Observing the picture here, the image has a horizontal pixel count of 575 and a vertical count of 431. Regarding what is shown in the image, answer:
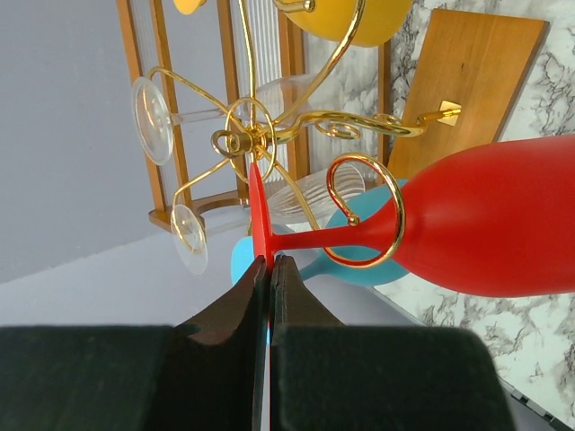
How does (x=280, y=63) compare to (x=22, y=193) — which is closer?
(x=280, y=63)

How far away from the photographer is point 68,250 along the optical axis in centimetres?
64.6

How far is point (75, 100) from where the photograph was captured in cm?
55.6

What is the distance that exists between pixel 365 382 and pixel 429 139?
0.466m

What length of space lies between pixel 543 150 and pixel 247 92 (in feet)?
1.409

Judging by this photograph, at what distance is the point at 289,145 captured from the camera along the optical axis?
448 mm

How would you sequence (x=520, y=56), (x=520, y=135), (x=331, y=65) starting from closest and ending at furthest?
1. (x=331, y=65)
2. (x=520, y=56)
3. (x=520, y=135)

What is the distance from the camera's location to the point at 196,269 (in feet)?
0.957

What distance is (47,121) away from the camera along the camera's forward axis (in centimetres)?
54.3

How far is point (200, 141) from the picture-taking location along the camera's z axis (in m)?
0.585

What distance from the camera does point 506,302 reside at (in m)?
0.448

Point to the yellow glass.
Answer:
[384,20]

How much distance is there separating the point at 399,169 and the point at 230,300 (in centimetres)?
44.3

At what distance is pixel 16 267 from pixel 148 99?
50.7cm

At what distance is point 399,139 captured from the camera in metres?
0.482

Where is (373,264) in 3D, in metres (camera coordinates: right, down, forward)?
(0.038, 0.020, 0.161)

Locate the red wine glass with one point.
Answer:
(485,224)

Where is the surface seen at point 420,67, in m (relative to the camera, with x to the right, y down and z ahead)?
(0.161, -0.190, 0.435)

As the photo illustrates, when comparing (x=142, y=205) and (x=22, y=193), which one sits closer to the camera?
(x=22, y=193)

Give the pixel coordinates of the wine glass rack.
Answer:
(241, 141)
